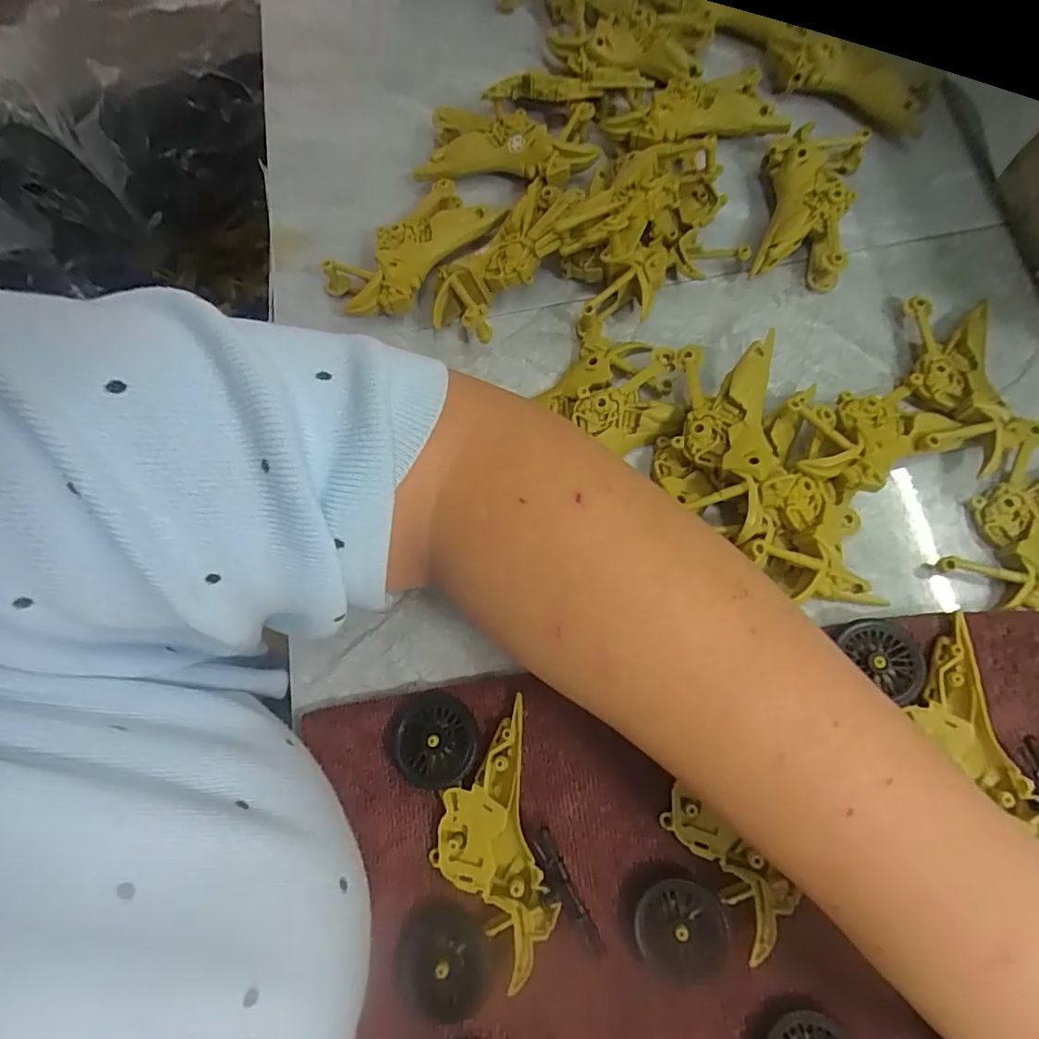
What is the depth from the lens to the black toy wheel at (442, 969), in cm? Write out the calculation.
Edges: (442, 898), (442, 1024)
Real size across the line of sight ≈ 5.1 cm
Apparent size = 1024 - 898 = 126 px
Focal length ≈ 560 px
Distance from the camera = focal length · real size / apparent size = 560 · 5.1 / 126 = 22.7 cm
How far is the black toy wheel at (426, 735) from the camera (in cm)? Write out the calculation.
Edges: (432, 690), (432, 791)
Real size across the line of sight ≈ 4.6 cm
Apparent size = 791 - 690 = 101 px
Distance from the camera = focal length · real size / apparent size = 560 · 4.6 / 101 = 25.5 cm
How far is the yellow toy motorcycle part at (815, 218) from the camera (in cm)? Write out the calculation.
Edges: (837, 137), (810, 290)
Real size across the line of sight ≈ 8.7 cm
Apparent size = √((837 - 810)² + (290 - 137)²) = 155 px
Distance from the camera = focal length · real size / apparent size = 560 · 8.7 / 155 = 31.4 cm
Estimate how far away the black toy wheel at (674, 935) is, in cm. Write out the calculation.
Edges: (679, 877), (679, 981)
Real size across the line of sight ≈ 4.2 cm
Apparent size = 981 - 877 = 104 px
Distance from the camera = focal length · real size / apparent size = 560 · 4.2 / 104 = 22.6 cm
